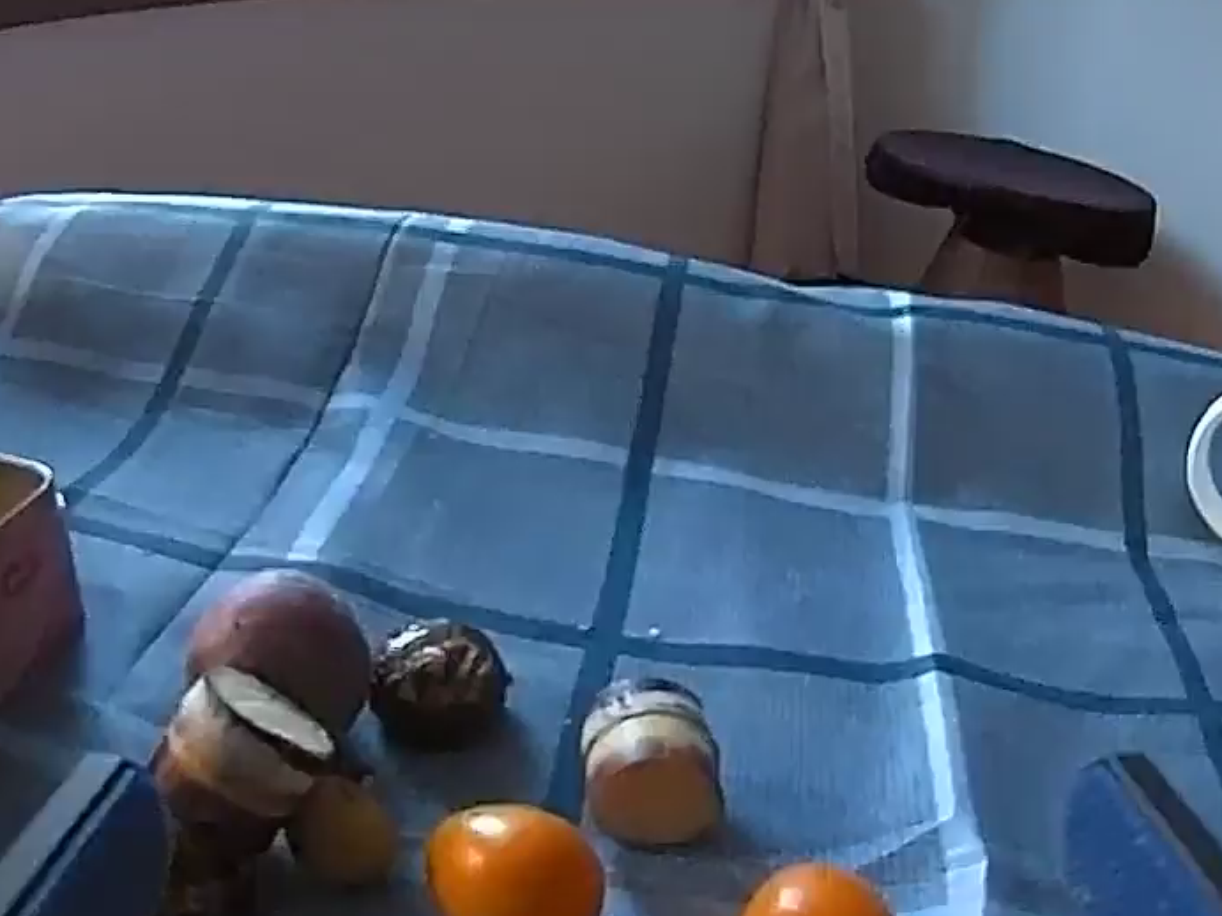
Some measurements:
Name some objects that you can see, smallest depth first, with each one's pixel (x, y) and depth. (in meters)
1. small brown potato: [340, 833]; 0.232 m
2. small brown potato: [285, 628]; 0.253 m
3. dark round stool: [1019, 211]; 1.960 m

